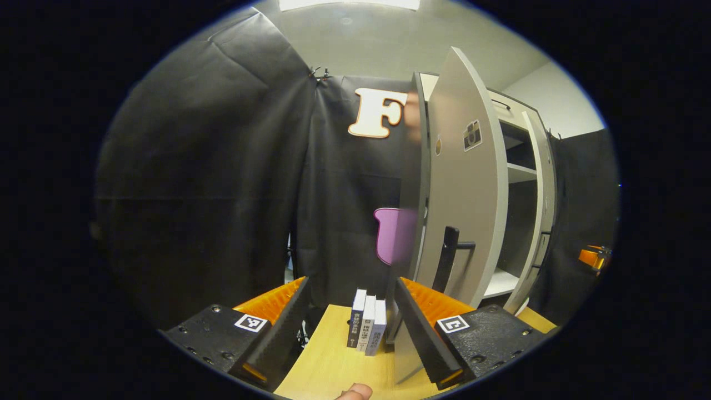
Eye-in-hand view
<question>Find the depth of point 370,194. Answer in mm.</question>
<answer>Around 754 mm.</answer>
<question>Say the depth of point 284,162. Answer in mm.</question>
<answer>Around 558 mm.</answer>
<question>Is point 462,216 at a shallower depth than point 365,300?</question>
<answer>Yes.</answer>
